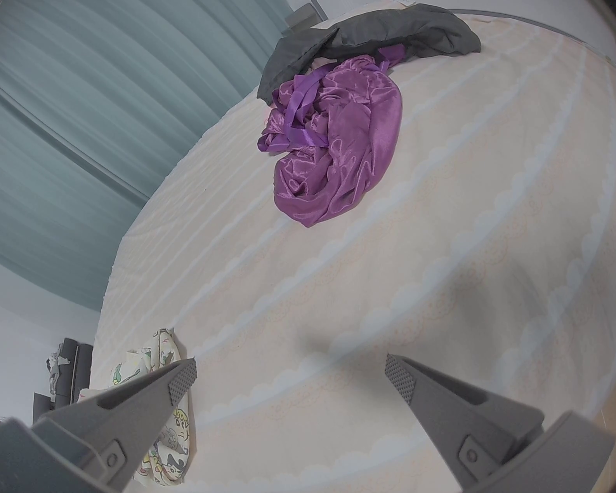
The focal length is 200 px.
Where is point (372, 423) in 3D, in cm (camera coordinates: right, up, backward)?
(4.5, -11.2, -10.0)

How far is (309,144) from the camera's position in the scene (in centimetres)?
22.8

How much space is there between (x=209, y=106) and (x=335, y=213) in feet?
4.733

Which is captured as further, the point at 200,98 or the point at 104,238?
the point at 104,238

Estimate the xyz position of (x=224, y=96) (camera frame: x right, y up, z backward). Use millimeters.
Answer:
(-524, 1016, -1100)

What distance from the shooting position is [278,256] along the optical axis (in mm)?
215

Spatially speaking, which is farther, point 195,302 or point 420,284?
point 195,302

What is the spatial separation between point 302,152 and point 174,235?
0.380 meters

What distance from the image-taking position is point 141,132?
0.967m

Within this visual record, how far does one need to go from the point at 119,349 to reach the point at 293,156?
59.2 cm

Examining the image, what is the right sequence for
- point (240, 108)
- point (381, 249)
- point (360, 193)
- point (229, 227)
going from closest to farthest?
point (381, 249) → point (360, 193) → point (229, 227) → point (240, 108)

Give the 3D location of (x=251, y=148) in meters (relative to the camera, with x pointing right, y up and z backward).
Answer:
(-0.122, 0.223, -0.420)

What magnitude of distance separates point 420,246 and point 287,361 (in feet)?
0.461

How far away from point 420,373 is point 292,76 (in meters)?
0.442

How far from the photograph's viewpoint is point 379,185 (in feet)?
0.637

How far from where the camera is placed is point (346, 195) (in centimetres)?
19.9

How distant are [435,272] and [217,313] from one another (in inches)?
8.93

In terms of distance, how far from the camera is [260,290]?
0.668ft

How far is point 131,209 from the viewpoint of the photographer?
47.43 inches

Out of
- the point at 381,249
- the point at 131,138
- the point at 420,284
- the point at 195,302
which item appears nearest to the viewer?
the point at 420,284

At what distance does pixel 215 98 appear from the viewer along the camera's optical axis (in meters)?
1.085

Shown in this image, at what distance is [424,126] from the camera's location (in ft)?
0.661

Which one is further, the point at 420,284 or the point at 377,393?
the point at 420,284
